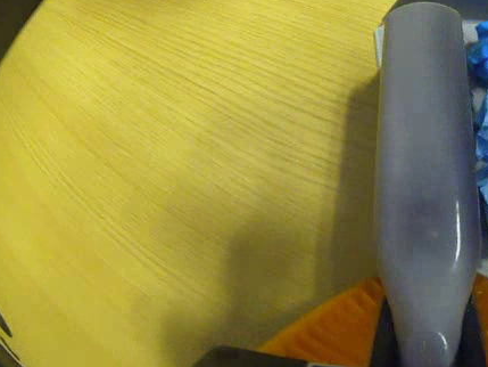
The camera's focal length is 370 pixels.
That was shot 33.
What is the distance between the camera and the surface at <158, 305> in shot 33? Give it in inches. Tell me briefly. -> Its depth is about 8.7 inches.
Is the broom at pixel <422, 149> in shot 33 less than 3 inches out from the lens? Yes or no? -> No
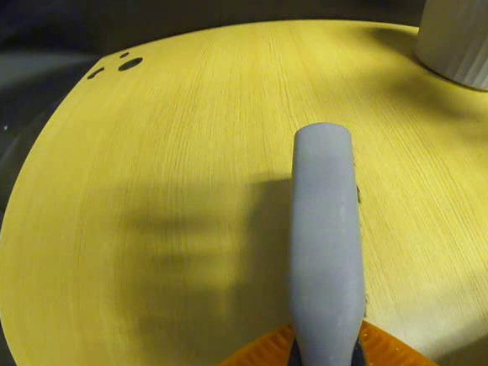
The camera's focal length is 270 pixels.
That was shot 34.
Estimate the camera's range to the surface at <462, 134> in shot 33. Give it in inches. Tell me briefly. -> The surface at <462, 134> in shot 33 sits about 4.1 inches away.
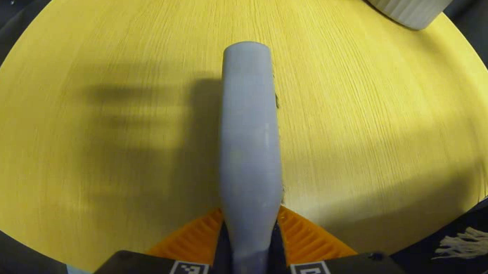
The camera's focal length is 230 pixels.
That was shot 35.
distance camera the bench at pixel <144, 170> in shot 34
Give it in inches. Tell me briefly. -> Its depth is about 11.2 inches.
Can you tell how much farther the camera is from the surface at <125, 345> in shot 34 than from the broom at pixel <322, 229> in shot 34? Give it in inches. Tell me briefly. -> That's about 2.3 inches.
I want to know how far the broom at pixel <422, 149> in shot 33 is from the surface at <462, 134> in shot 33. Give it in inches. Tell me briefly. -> 0.6 inches or so.
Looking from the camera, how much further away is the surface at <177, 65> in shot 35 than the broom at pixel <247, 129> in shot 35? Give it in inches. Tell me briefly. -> Roughly 4.5 inches farther from the camera.
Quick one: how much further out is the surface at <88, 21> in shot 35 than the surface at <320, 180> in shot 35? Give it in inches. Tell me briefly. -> 2.3 inches, approximately.
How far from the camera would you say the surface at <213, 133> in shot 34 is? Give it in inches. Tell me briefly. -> The camera is 11.9 inches from the surface at <213, 133> in shot 34.
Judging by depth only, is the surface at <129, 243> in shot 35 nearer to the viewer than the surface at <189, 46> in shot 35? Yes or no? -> Yes
